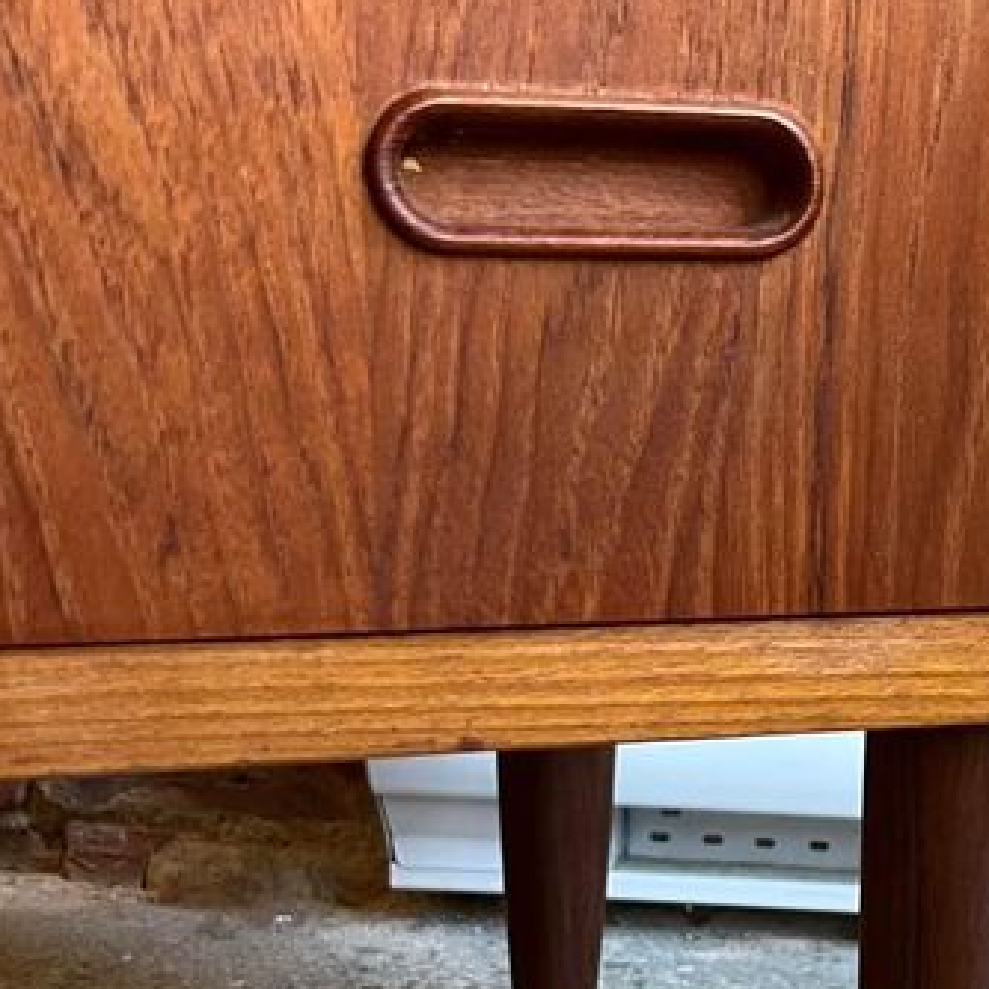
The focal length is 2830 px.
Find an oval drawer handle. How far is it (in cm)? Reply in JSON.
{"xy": [589, 176], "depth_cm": 54.8}
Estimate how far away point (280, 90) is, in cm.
51.7
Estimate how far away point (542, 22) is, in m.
0.533
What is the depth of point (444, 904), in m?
1.198
